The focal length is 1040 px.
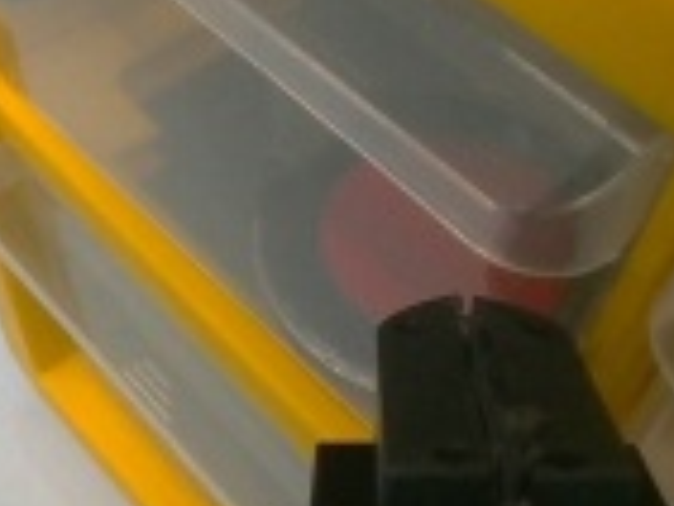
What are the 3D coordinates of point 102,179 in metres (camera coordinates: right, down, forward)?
(-0.038, -0.012, 0.174)

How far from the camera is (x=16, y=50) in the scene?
174 millimetres

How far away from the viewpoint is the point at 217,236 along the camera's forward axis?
6.16 inches

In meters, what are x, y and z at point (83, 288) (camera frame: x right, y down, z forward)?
(-0.046, 0.007, 0.190)

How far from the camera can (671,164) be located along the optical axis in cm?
7.3

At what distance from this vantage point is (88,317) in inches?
7.60

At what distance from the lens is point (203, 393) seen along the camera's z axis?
17.3 cm

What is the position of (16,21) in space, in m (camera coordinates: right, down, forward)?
(-0.050, -0.036, 0.168)

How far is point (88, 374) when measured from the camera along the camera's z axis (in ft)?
0.84

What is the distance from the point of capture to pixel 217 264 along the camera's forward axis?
0.523ft

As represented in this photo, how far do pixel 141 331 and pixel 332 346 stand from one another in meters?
0.05

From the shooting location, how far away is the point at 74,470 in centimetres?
26.8

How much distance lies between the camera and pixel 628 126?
2.94 inches
